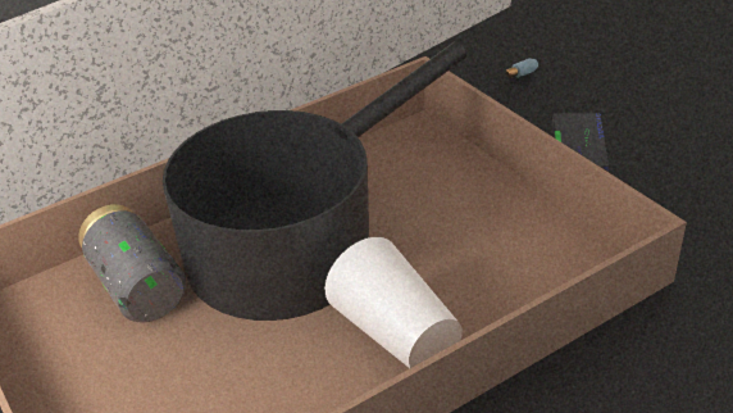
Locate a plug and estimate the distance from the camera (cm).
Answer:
(522,68), 122.2 cm

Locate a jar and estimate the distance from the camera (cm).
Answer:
(131, 263), 87.1 cm

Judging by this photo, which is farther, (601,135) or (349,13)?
(349,13)

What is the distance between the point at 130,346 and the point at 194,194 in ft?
0.593

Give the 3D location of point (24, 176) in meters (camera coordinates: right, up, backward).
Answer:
(-0.473, 0.042, -1.273)

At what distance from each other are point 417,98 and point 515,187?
19.2 cm

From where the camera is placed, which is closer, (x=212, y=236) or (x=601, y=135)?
(x=212, y=236)

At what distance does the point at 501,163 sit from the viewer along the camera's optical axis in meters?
1.081

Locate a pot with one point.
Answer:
(274, 191)

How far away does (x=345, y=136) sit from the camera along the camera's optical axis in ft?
3.118

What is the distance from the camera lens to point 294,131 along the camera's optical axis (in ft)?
3.252

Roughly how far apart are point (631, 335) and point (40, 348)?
55.7cm

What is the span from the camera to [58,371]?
0.860 meters

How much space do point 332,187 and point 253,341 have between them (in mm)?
213

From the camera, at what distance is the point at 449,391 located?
0.789m

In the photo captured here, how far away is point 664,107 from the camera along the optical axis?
1.161m

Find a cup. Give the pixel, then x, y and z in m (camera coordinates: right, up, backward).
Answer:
[391, 302], at (0.022, -0.083, -0.811)

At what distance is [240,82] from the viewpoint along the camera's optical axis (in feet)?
4.823

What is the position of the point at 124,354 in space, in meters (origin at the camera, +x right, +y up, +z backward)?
(-0.228, -0.140, -0.873)

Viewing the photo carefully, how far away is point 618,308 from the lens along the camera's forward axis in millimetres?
884

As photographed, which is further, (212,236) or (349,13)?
(349,13)
